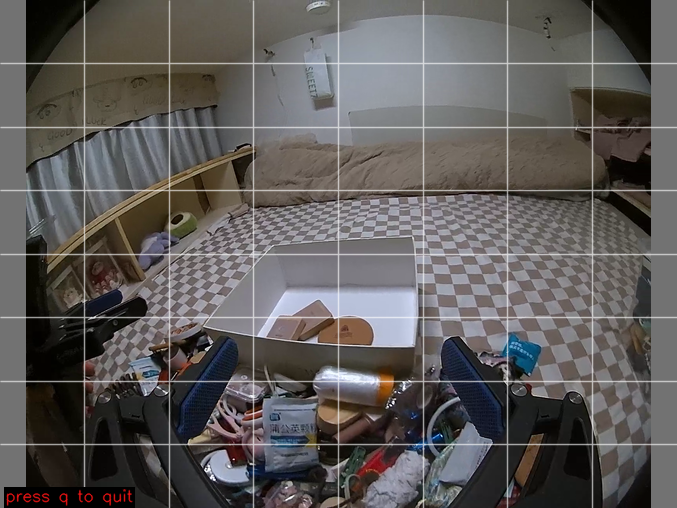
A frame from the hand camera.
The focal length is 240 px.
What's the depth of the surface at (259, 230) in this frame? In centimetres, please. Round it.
89 centimeters.
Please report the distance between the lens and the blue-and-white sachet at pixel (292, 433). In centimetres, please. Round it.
22 centimeters.
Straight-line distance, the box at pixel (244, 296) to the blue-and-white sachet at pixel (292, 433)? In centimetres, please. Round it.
27 centimeters.
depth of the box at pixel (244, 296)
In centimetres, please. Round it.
42 centimeters.
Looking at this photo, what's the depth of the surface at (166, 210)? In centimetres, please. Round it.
93 centimeters.
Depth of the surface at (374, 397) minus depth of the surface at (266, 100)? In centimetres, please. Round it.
-89 centimeters.
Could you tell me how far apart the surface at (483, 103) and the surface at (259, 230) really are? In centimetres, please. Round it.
127 centimeters.
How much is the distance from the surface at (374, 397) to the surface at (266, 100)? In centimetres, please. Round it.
151 centimeters.
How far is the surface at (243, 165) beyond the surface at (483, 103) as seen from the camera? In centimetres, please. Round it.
34 centimeters.
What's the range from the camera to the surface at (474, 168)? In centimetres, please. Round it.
80 centimeters.
